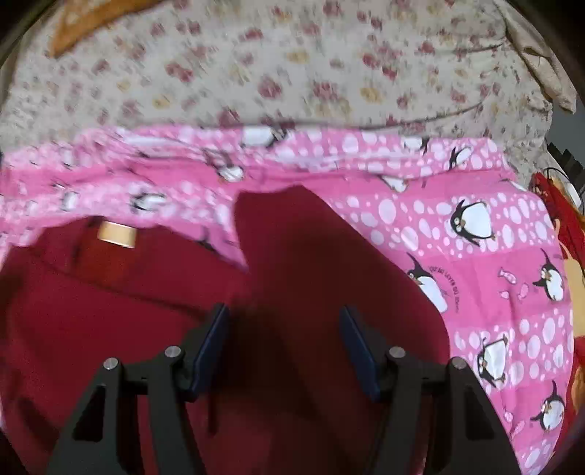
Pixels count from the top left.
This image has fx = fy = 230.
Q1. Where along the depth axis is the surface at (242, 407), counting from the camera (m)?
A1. The surface at (242, 407) sits about 0.096m away.

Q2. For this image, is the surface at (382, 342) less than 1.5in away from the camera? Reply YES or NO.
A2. NO

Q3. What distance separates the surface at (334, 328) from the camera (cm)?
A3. Maybe 11.7cm.

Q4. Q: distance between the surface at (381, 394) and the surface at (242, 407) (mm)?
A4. About 73mm apart.

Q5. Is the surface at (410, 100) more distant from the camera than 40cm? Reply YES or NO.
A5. NO

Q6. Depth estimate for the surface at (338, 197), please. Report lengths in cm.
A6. The camera is 22.3cm from the surface at (338, 197).

